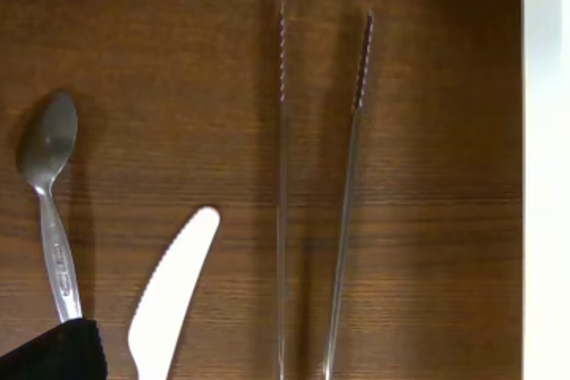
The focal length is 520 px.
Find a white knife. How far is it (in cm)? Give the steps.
Position in the image: (160, 314)
Edges: (133, 316), (179, 330)
Apparent span = √((179 − 133)² + (330 − 316)²) = 48 px
Actual span ≈ 2.2 cm
Depth = focal length × actual span ÷ apparent span = 520 × 2.2 ÷ 48 = 23.8 cm
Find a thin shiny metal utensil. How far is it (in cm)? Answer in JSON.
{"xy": [368, 37], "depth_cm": 24.8}
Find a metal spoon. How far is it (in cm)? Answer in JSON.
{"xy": [48, 143], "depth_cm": 23.4}
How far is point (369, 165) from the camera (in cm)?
24.8
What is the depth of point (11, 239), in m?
0.23
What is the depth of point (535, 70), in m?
0.20
